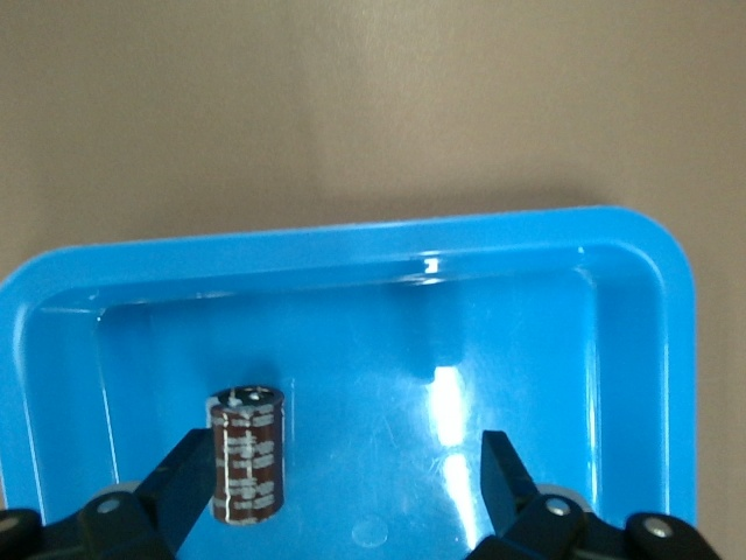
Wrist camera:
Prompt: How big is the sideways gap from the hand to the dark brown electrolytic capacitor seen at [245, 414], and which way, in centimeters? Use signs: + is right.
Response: -3.9

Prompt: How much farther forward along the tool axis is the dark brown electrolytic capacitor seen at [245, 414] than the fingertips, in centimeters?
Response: 0.6

